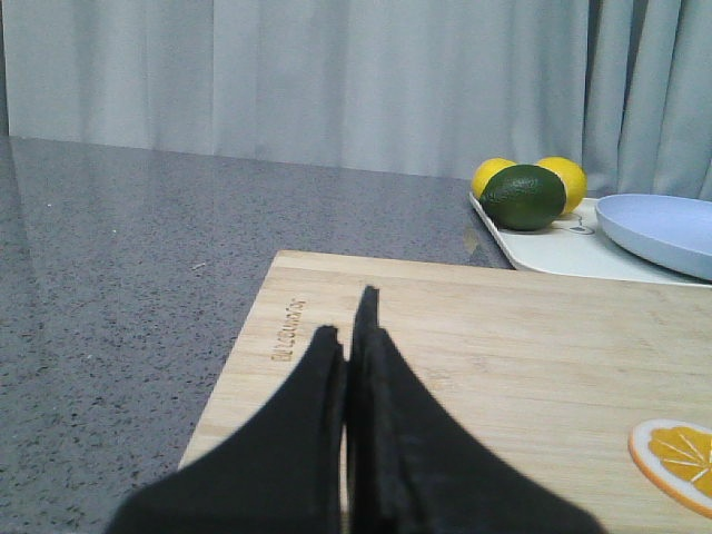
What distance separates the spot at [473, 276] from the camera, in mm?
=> 395 millimetres
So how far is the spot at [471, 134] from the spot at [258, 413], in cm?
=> 72.5 centimetres
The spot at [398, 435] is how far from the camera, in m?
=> 0.076 metres
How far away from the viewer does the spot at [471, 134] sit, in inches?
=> 30.1 inches
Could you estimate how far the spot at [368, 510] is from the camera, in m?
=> 0.078 metres
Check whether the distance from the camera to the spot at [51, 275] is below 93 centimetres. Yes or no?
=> yes
